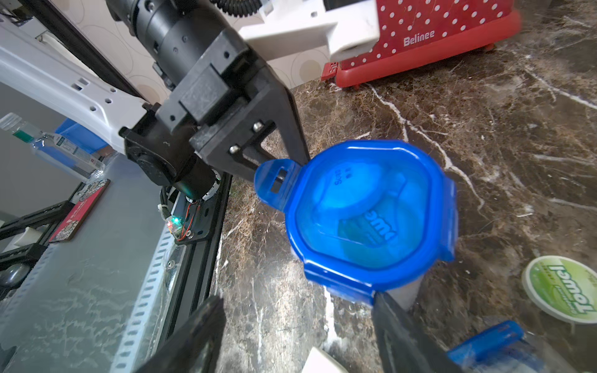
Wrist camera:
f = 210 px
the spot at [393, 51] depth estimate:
348 mm
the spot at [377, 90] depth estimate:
387 mm
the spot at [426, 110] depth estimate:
320 mm
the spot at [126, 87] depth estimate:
546 mm
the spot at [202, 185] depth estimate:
362 mm
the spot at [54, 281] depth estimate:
414 mm
